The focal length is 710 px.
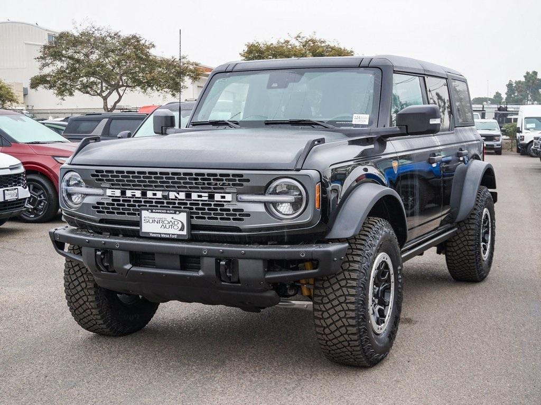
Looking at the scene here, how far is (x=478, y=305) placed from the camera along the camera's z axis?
5.99 metres

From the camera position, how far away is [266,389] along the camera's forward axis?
404cm

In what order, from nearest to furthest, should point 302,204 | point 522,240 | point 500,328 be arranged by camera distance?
point 302,204, point 500,328, point 522,240

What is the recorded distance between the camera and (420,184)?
215 inches

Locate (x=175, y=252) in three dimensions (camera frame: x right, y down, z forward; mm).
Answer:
(-538, 282, 3982)

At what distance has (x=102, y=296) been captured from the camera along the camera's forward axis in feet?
15.7

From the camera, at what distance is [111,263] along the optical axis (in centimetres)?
425

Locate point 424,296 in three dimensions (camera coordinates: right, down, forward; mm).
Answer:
(1381, 846, 6332)

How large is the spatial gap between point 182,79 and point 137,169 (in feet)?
133

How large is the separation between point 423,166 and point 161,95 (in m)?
65.5

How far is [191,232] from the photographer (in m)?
4.07

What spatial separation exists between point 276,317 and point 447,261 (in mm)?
2005

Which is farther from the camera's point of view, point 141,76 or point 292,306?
point 141,76

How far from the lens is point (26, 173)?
1120cm

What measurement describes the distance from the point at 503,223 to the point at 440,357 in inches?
278

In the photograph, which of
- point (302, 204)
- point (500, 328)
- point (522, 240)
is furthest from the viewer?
point (522, 240)

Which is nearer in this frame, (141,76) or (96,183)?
(96,183)

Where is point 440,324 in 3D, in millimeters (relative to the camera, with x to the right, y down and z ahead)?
(1297, 930, 5395)

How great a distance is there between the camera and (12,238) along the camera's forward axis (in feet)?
32.0

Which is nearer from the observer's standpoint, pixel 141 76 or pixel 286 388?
pixel 286 388

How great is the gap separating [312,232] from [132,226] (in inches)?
43.7

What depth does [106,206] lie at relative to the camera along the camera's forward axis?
4316mm

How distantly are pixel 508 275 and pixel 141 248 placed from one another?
4.47 m
